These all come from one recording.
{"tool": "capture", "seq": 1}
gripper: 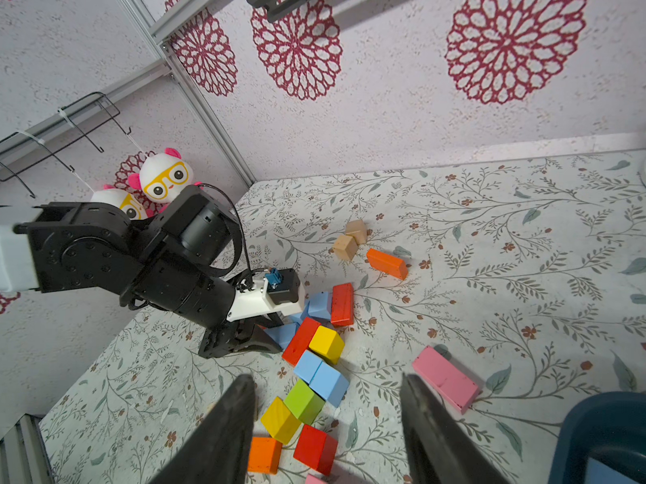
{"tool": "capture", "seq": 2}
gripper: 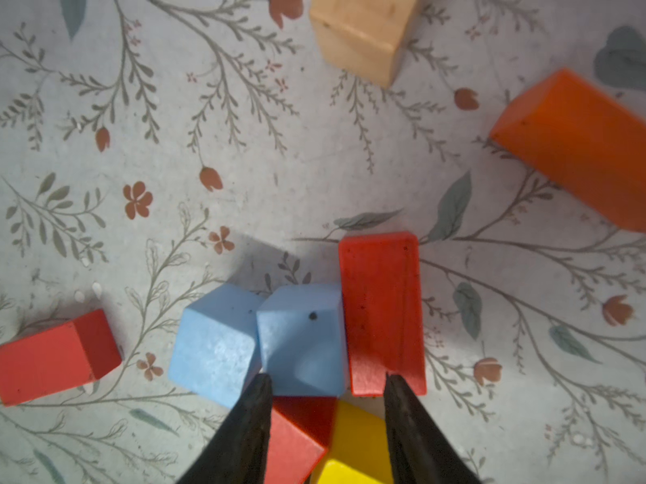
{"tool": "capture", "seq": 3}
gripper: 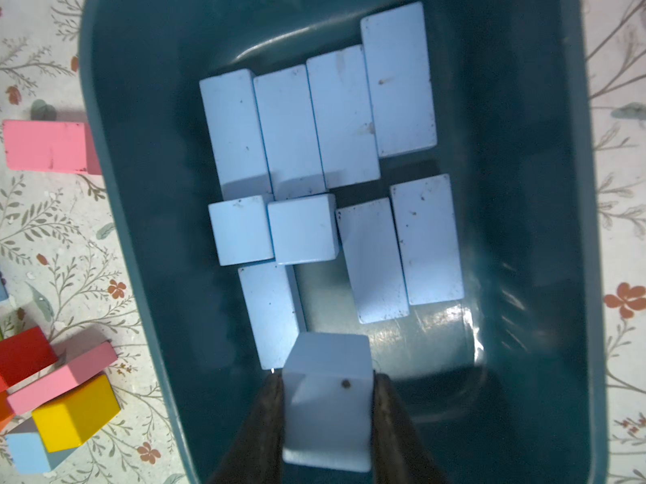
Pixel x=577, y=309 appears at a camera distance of 0.09 meters.
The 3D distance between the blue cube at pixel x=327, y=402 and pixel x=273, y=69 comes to 0.15 meters.
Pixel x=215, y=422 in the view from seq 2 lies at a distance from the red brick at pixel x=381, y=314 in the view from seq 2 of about 0.10 meters.
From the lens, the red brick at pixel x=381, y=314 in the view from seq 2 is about 0.10 meters away.
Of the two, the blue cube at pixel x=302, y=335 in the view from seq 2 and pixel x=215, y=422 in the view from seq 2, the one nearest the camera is the blue cube at pixel x=302, y=335 in the view from seq 2.
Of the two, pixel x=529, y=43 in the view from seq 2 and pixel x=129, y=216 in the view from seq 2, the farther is pixel x=129, y=216 in the view from seq 2.
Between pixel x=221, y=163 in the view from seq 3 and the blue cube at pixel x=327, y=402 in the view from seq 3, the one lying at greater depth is pixel x=221, y=163 in the view from seq 3.
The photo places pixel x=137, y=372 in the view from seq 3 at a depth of 0.20 meters.
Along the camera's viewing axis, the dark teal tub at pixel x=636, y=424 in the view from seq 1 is 0.19 meters out.
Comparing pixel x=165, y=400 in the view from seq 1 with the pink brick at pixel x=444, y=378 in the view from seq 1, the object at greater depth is pixel x=165, y=400 in the view from seq 1.
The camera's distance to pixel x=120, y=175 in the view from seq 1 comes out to 0.66 meters.
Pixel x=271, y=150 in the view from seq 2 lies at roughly 0.12 meters from the camera.
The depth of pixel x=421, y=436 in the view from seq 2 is 0.07 meters.
